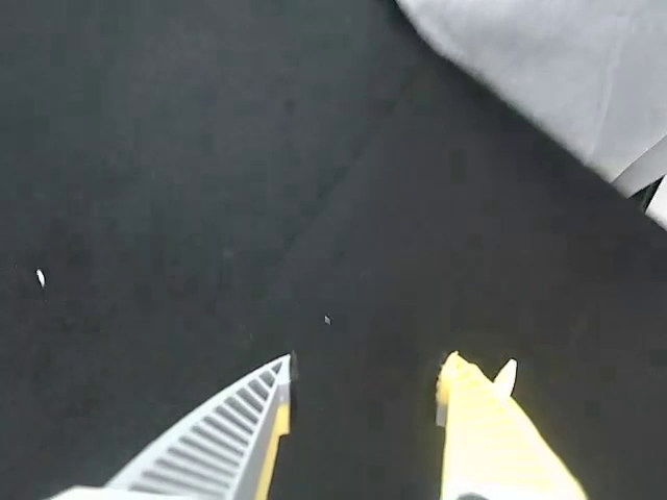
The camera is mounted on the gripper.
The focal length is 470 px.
1. What is the distance between the camera and the spot at pixel (266, 149)?
0.255 m
2. What's the camera's distance to the grey fabric at (553, 73)?
0.263 m
3. Pick the nearer of the spot at pixel (161, 33) and the spot at pixel (598, 318).
the spot at pixel (161, 33)
4. ok so the spot at pixel (501, 86) and the spot at pixel (172, 69), which one is further away from the camera in this shot
the spot at pixel (501, 86)
5. Camera-to-spot at pixel (440, 71) range?
0.282 m
6. What distance separates the spot at pixel (663, 409) from the camera?
0.316 m
